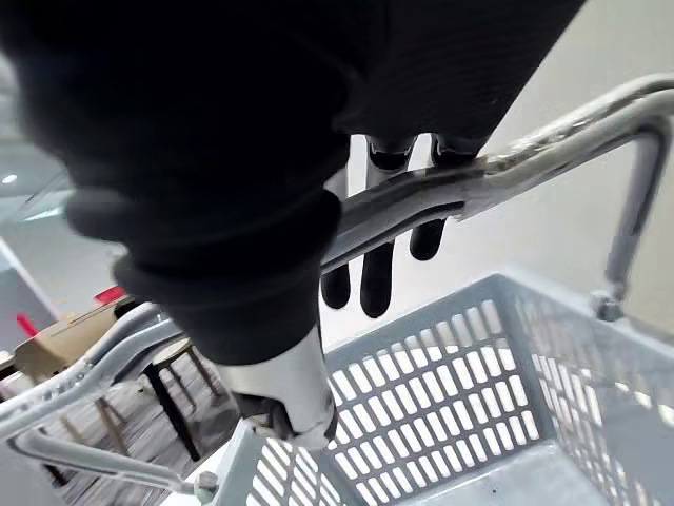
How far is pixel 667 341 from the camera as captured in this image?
0.156 meters

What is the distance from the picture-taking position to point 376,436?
32.6 centimetres

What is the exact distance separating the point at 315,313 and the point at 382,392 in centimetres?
27.4

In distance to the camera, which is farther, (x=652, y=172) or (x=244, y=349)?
(x=652, y=172)

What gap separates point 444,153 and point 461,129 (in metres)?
0.025

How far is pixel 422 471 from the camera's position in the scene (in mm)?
328

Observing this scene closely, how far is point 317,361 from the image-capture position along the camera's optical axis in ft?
0.318

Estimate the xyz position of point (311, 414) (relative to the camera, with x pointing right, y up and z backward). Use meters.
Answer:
(-0.006, -0.048, -0.102)

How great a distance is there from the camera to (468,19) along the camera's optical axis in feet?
0.174

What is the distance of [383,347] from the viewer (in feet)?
1.003

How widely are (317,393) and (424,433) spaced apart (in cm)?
29.4

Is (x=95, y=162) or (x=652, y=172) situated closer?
(x=95, y=162)

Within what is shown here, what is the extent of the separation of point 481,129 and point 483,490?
0.345 metres

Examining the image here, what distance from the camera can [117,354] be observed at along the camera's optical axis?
0.125 metres

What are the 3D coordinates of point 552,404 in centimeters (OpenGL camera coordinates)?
(19.5, -12.1, -27.6)

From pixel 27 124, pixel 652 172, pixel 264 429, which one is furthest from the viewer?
pixel 652 172

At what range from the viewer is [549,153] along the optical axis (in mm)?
112
